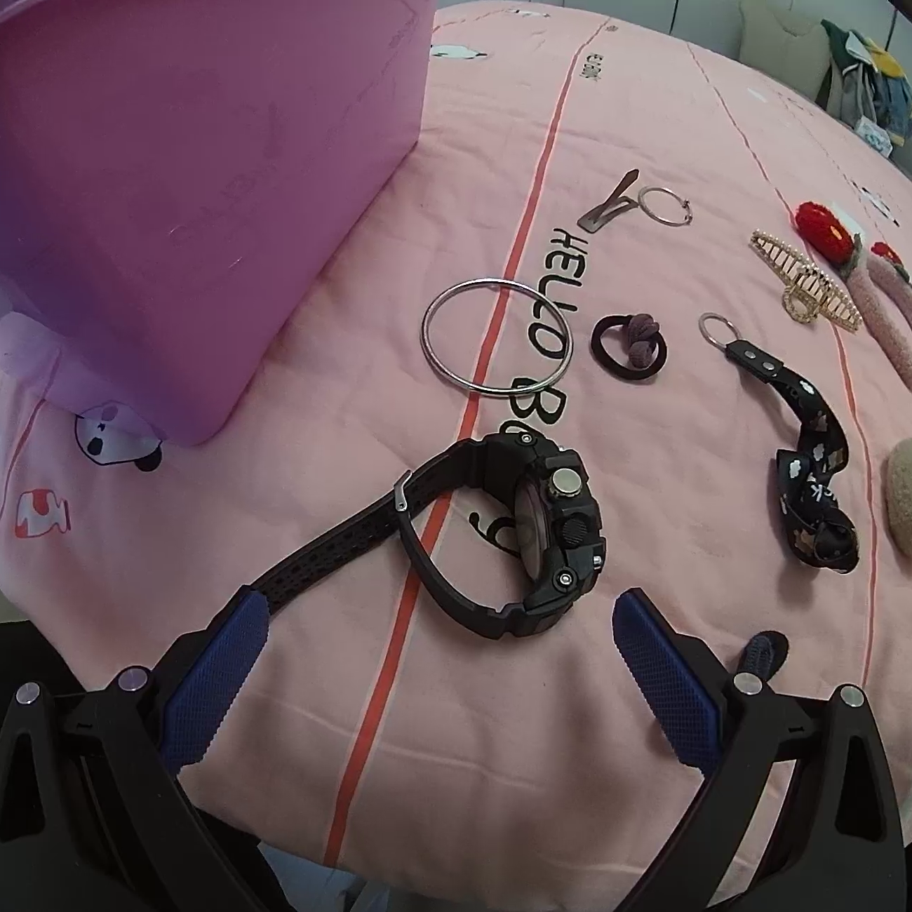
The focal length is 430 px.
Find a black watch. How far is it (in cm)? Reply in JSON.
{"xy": [540, 479], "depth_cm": 13.1}
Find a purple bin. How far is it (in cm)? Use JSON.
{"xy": [119, 236], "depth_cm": 7.2}
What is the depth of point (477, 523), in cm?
16.0
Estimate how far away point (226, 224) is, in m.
0.11
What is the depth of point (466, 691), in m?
0.14
